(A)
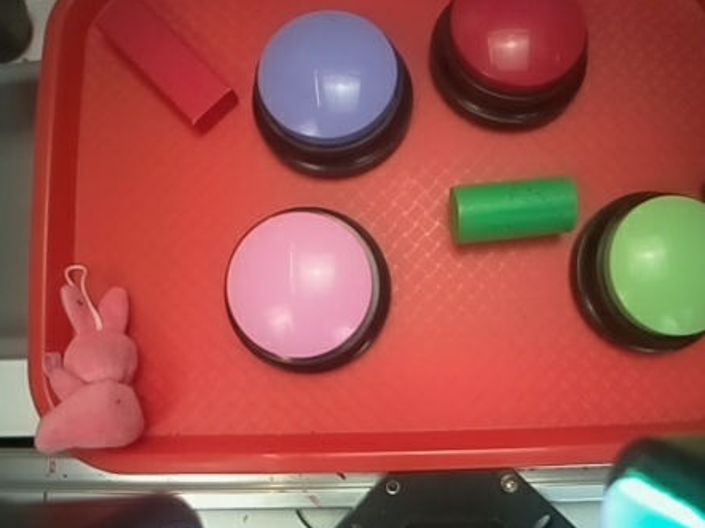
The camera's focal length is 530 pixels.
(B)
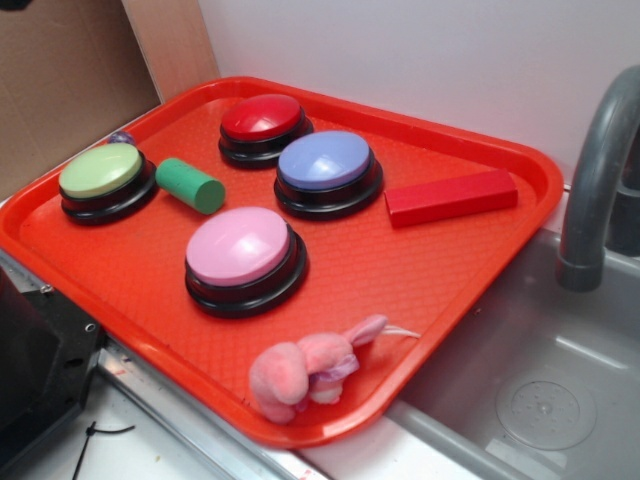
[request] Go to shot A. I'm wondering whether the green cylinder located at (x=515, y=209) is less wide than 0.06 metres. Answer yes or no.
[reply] yes
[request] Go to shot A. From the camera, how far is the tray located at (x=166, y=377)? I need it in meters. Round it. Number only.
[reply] 0.28
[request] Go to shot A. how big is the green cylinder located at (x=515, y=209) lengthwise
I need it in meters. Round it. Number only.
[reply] 0.06
